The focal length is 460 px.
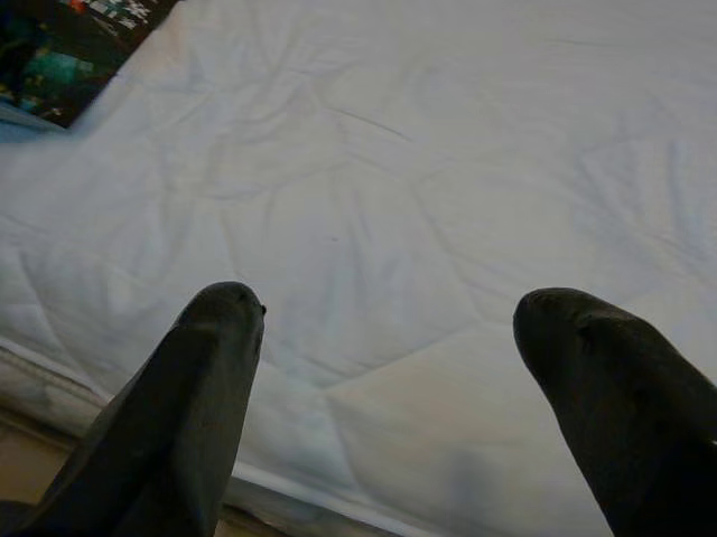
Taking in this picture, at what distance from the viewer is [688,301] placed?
24.0cm

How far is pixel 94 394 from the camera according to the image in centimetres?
27.7

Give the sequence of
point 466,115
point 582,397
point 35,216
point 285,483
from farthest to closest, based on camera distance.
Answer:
point 466,115, point 35,216, point 285,483, point 582,397

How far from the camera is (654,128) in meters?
0.322

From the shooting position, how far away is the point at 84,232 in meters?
0.266

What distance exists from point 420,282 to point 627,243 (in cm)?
12.7

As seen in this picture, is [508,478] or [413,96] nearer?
[508,478]

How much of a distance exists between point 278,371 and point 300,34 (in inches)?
11.08

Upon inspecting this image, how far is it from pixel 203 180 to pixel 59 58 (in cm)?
14.2

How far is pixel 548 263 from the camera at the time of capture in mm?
247

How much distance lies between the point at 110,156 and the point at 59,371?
13.9 cm

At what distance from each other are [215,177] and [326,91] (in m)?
0.109

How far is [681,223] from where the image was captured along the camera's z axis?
0.269m

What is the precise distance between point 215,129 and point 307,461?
0.214 m

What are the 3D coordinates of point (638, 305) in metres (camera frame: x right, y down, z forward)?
(0.150, 0.020, 0.237)

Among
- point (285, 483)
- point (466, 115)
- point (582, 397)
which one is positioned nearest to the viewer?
point (582, 397)

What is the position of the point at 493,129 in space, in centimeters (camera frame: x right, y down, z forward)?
(9.6, -9.6, 31.0)

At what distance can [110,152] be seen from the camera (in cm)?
28.6

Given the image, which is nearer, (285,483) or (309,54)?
(285,483)

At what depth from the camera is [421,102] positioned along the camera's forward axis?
1.062ft

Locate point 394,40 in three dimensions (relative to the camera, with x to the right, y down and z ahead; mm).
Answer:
(33, -189, 372)

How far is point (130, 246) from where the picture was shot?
0.260m
